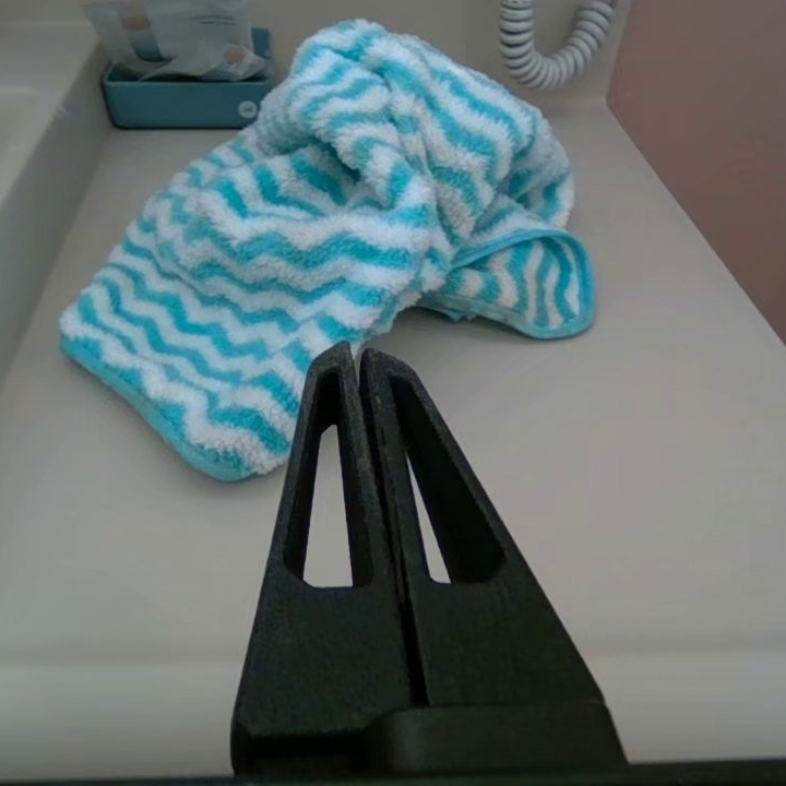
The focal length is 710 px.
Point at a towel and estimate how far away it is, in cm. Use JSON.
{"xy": [380, 203], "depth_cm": 27.0}
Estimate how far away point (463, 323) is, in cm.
34.7
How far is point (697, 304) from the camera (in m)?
0.354
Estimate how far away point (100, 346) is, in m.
0.309
